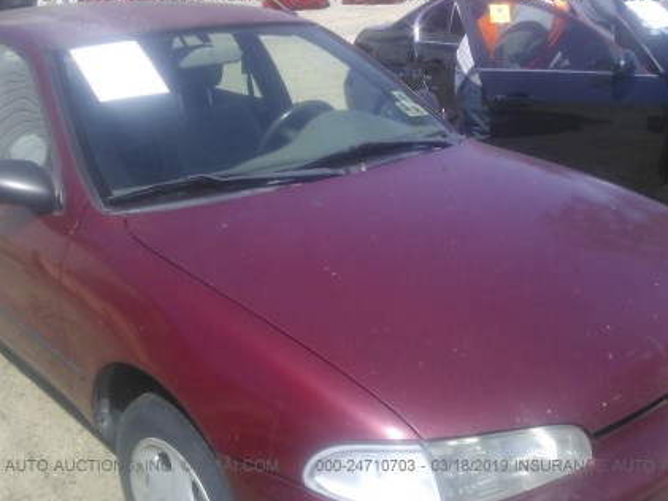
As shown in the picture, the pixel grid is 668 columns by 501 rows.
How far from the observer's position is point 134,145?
9.39ft

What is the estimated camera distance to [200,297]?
2.27 m

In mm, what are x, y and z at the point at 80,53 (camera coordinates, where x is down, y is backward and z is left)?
(-678, -3053, 872)

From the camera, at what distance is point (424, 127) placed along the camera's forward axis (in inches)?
136

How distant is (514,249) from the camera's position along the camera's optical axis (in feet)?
8.30

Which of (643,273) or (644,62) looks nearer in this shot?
(643,273)

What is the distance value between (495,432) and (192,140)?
1.52 m

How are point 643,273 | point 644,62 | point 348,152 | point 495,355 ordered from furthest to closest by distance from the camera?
1. point 644,62
2. point 348,152
3. point 643,273
4. point 495,355

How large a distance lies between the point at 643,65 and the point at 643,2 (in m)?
0.59

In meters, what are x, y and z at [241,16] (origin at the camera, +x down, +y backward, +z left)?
(-0.94, -3.61, 0.37)

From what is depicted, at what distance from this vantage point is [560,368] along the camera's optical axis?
2067 millimetres

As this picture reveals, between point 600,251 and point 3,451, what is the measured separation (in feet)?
7.52

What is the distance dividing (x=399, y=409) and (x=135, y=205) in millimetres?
1156

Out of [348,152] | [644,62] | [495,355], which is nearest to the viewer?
[495,355]

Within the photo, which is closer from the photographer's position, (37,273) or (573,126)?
(37,273)

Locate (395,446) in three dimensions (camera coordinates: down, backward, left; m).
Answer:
(0.42, -1.89, -0.13)

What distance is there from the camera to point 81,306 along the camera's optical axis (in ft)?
8.53

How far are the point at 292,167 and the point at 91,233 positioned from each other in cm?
72

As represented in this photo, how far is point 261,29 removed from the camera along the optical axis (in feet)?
11.8

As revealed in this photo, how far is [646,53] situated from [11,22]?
3596 millimetres

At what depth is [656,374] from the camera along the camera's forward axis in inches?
85.1

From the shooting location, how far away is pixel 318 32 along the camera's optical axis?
3.82 m

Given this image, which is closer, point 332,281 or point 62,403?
point 332,281
